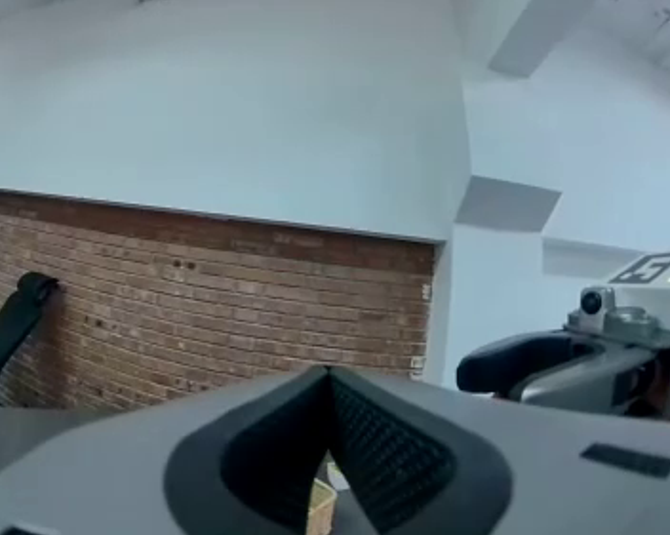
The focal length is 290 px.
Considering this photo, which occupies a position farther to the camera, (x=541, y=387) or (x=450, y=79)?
(x=450, y=79)

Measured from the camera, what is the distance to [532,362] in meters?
0.196

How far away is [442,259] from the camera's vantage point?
1.156 meters

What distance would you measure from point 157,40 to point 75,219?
107.9 cm

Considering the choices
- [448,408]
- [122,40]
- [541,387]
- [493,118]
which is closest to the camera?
[448,408]

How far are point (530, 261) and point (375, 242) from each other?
25.55 inches

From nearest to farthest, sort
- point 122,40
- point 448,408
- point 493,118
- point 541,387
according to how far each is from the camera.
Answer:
point 448,408, point 541,387, point 493,118, point 122,40

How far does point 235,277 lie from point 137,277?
1.585 ft

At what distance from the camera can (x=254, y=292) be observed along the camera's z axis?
3.956ft

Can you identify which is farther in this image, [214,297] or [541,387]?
[214,297]

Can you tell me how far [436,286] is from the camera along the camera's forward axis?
1.186 metres

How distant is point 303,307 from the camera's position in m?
1.213

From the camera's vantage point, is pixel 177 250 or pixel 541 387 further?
pixel 177 250

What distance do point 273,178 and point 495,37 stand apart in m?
1.075

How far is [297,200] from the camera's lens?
1.090 m

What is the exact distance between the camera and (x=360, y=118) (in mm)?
1118

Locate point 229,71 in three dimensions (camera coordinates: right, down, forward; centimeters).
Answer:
(-49.9, -91.6, 110.7)

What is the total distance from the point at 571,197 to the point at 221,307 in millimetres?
1665

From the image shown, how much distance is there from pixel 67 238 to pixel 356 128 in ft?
5.184

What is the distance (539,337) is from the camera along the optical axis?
198 millimetres

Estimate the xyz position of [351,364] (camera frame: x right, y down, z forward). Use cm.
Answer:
(6.9, 41.2, 120.7)

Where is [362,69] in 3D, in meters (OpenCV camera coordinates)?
(0.137, -0.909, 1.131)

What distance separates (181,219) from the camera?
120.3 cm
